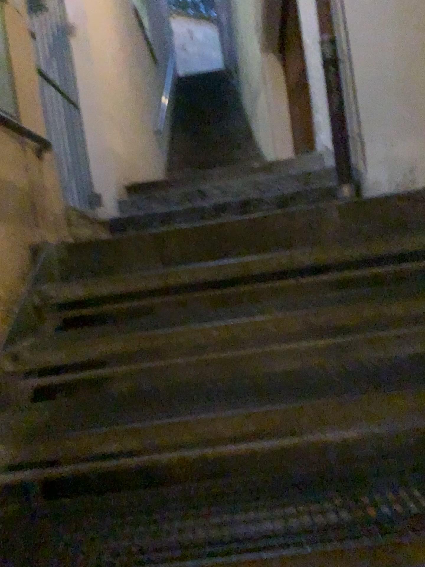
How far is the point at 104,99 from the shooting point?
12.9ft

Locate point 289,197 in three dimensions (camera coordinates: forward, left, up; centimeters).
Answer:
(336, -56, 57)

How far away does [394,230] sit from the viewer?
196 cm

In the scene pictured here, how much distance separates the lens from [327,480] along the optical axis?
119 cm

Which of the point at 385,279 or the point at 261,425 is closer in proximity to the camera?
the point at 261,425

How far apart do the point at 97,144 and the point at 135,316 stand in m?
2.34

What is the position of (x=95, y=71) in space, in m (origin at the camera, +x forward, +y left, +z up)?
(3.83, 0.94, 1.67)

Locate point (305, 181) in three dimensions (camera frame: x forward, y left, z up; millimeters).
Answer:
(3615, -719, 731)

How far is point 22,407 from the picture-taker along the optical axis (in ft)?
4.55

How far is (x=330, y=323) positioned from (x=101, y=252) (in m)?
1.10

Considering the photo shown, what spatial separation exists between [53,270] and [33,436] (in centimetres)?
84

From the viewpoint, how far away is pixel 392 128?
2633 millimetres

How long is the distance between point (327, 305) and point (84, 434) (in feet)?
2.93

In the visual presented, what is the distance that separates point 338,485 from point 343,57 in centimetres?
292

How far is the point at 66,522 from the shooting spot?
115 cm

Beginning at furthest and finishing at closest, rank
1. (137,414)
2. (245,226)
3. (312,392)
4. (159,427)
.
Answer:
(245,226) → (312,392) → (137,414) → (159,427)

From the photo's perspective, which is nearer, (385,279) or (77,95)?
(385,279)

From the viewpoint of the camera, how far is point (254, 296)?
179 cm

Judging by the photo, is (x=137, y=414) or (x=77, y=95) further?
(x=77, y=95)

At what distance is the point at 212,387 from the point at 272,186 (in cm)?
249

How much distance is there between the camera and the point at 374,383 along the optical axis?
1494 mm

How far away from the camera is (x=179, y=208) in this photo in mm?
3625

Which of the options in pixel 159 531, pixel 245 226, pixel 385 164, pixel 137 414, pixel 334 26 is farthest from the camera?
pixel 334 26
